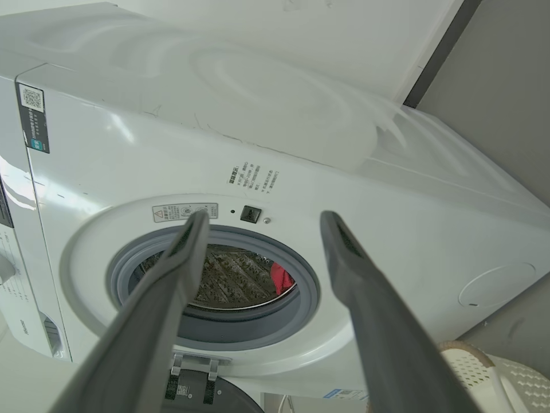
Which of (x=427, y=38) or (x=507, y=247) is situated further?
(x=427, y=38)

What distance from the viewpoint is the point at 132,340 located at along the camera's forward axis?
62mm

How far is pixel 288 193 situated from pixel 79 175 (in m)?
0.22

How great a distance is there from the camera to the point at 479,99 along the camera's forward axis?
0.66 meters

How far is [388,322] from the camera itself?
6.9cm

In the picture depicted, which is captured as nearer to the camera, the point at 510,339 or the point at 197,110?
the point at 197,110

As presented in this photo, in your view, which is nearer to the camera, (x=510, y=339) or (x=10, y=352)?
(x=510, y=339)

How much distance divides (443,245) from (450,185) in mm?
77

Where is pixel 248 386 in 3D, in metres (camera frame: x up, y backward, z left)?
(-0.414, -0.646, 0.062)

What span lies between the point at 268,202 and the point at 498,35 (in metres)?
0.71

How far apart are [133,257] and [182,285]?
353mm

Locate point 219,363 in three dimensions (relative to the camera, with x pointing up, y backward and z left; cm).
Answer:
(-33.4, -59.6, 12.0)

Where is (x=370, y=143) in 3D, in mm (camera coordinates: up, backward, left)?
(89, -401, -132)

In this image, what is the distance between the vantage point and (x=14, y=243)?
0.35m

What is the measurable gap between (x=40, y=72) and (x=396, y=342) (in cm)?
34.1

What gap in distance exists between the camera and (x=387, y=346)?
66 mm

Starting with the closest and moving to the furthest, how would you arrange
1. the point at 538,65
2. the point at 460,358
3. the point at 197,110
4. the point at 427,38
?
the point at 197,110, the point at 460,358, the point at 538,65, the point at 427,38

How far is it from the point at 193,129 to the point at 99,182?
12.5cm

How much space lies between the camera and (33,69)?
0.799ft

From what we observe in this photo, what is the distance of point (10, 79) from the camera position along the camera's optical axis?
0.22 m

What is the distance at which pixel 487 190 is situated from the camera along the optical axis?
0.41m

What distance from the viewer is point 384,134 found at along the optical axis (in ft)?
1.52

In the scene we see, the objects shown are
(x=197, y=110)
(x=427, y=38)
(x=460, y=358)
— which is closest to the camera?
(x=197, y=110)
